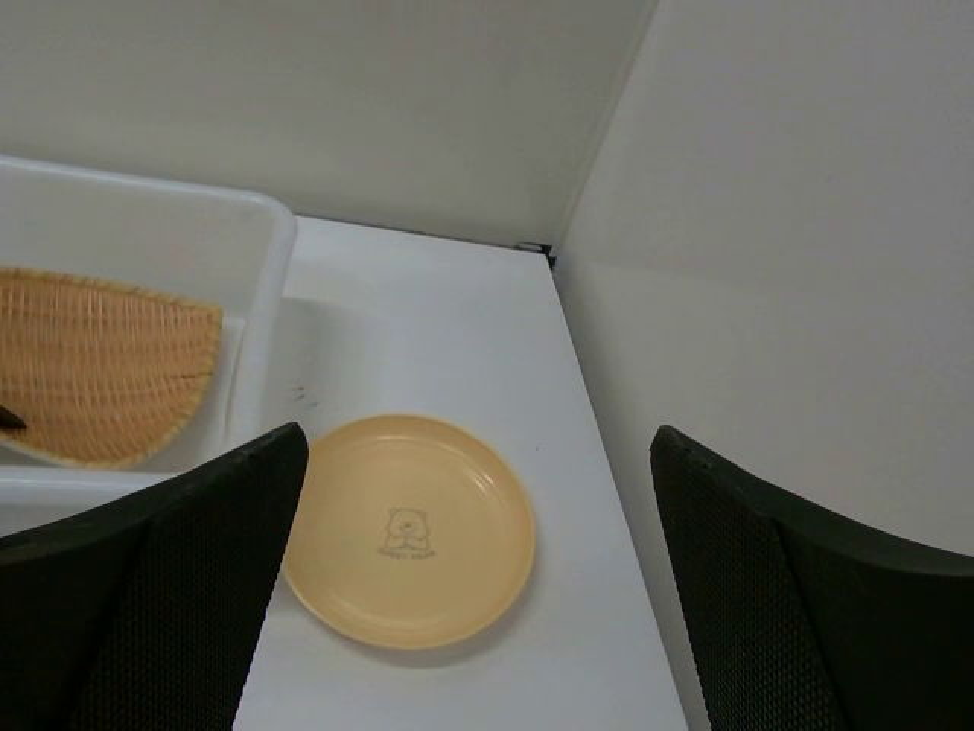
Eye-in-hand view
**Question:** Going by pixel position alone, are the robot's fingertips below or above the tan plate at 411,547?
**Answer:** above

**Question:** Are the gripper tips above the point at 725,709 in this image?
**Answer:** yes

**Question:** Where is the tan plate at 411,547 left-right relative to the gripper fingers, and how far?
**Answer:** left: 6.3 centimeters

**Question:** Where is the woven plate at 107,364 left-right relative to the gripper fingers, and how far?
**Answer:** left: 30.1 centimeters

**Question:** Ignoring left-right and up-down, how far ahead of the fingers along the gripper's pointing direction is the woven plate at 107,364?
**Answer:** 21.0 centimeters

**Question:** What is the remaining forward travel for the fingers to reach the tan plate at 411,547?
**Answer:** 10.5 centimeters

